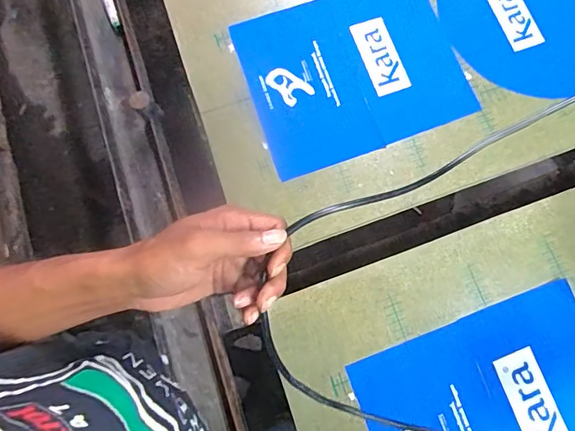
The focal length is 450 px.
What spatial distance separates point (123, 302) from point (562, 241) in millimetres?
510

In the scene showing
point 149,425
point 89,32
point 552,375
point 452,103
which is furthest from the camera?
point 89,32

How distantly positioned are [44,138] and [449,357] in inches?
55.33

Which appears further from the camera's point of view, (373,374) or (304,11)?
(304,11)

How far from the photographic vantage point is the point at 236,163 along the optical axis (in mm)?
615

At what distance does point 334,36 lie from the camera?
0.645 meters

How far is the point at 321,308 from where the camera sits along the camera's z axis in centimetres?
56.5

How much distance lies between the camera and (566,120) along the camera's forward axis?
22.77 inches

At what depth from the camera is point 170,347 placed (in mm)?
576

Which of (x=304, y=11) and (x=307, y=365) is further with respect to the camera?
(x=304, y=11)

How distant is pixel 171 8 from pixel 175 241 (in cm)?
47.2

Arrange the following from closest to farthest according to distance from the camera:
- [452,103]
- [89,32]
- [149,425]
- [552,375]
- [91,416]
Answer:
[91,416] < [149,425] < [552,375] < [452,103] < [89,32]

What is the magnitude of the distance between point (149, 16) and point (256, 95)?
196 mm

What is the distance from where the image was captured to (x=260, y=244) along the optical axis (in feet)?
1.109

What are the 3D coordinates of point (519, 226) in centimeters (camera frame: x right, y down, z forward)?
(30.9, 1.4, 55.6)

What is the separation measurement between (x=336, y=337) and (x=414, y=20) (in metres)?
0.467

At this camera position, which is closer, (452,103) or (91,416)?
(91,416)

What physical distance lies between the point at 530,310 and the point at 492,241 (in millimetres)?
97

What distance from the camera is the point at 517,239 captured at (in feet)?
1.815

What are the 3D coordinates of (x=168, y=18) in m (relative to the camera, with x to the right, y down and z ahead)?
(-0.166, -0.286, 0.670)

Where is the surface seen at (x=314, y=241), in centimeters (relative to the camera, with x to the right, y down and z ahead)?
(3.9, 3.2, 59.2)

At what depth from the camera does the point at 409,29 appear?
635 millimetres

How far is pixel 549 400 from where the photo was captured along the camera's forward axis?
1.657 feet
